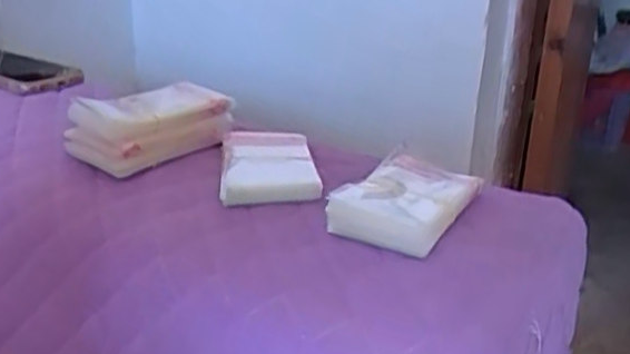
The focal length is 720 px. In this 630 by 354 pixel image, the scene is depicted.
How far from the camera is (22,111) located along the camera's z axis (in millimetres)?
613

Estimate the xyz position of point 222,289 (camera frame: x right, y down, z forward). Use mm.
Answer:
(-53, 65, 413)

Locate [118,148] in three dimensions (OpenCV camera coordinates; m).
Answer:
(-0.137, -0.020, 0.497)

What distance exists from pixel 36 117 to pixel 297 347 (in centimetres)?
34.8

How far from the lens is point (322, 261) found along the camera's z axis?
41.7 cm

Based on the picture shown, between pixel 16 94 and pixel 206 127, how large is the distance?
0.237 m

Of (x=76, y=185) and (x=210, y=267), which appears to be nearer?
(x=210, y=267)

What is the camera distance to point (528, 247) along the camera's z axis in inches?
16.07

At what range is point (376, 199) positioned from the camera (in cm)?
42.7

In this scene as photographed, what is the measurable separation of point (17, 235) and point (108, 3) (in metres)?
0.861

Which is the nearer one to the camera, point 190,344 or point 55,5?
point 190,344

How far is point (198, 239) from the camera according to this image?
44.2 centimetres

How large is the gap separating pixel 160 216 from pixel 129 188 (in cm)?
4.5

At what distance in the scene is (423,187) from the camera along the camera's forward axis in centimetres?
45.5

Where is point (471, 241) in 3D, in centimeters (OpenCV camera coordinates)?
(9.0, 3.7, 41.9)

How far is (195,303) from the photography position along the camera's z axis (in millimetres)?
417

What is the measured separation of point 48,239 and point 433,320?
10.74 inches

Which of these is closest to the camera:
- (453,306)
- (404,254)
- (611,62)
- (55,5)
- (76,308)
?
(453,306)

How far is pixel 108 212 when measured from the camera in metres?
0.476

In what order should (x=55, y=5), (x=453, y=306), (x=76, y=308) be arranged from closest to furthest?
(x=453, y=306)
(x=76, y=308)
(x=55, y=5)

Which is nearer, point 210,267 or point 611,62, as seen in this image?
point 210,267

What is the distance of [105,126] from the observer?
0.507m

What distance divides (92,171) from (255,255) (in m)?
0.157
